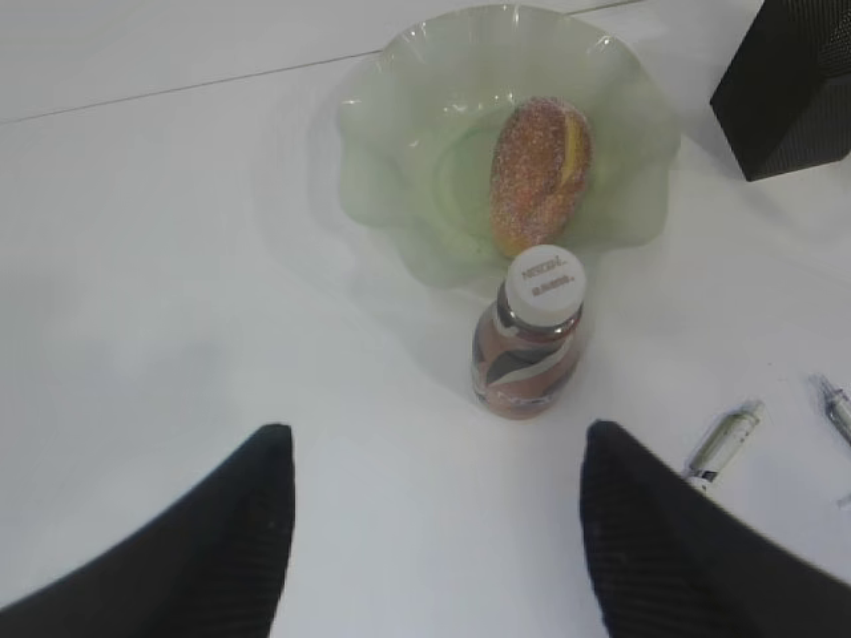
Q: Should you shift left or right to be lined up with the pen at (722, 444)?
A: right
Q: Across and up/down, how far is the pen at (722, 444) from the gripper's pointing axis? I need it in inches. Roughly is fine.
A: right by 7 in and down by 6 in
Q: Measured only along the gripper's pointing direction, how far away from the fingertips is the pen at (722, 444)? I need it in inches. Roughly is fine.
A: about 9 in
